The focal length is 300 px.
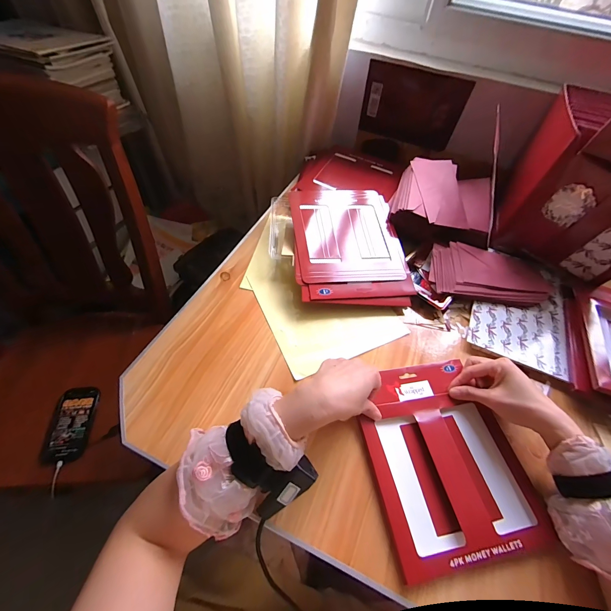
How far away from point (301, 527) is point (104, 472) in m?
0.529

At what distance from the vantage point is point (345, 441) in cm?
39.3

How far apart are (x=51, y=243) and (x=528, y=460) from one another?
3.349 ft

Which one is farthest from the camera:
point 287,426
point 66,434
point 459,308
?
point 66,434

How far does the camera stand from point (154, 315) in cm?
82.2

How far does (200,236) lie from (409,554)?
1170mm

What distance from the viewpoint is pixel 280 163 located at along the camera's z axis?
88.8 cm

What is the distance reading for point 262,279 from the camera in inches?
21.26

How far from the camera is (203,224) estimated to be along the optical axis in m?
1.199

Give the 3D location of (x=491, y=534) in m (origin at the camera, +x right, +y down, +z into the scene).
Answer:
(0.209, 0.257, 0.331)

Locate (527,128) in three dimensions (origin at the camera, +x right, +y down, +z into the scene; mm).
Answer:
(470, -375, 627)

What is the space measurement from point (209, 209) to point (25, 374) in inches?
30.96

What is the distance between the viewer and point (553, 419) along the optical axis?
0.349m

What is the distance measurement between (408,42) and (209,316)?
2.487 feet

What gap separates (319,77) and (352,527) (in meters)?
0.817

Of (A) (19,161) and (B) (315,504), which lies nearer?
(B) (315,504)

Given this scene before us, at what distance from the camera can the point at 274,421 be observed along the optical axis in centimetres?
30.0

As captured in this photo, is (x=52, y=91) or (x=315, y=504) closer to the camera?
(x=315, y=504)

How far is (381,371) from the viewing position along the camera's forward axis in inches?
17.97

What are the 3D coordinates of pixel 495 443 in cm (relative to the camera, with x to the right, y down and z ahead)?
(25.7, 18.6, 40.0)

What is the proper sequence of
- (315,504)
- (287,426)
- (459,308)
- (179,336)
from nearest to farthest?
(287,426)
(315,504)
(179,336)
(459,308)

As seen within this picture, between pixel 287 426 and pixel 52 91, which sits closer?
pixel 287 426

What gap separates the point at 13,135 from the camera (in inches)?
20.96
